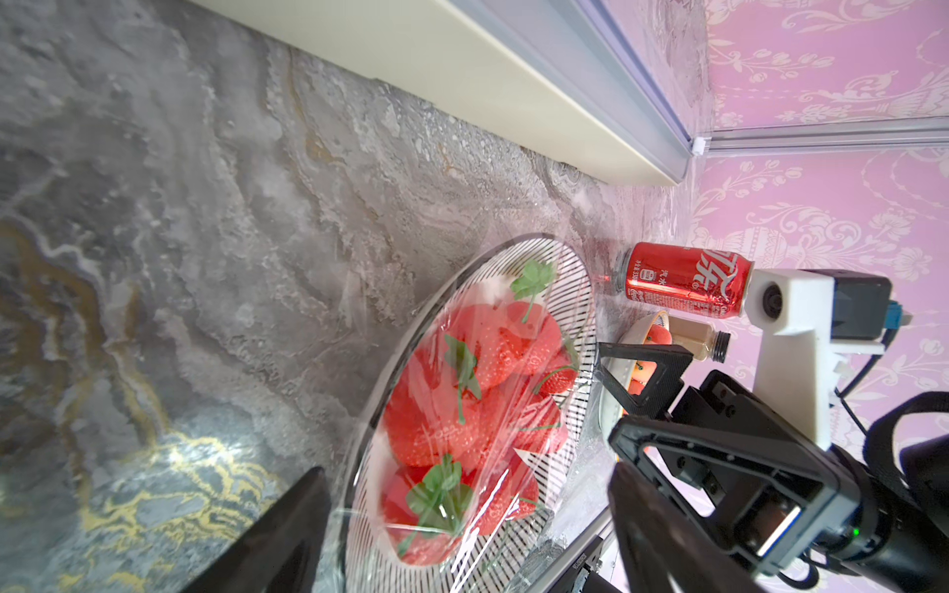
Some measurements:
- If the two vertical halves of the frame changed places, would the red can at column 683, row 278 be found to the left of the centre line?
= yes
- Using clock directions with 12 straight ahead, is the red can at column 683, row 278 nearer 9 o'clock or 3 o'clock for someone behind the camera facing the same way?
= 3 o'clock
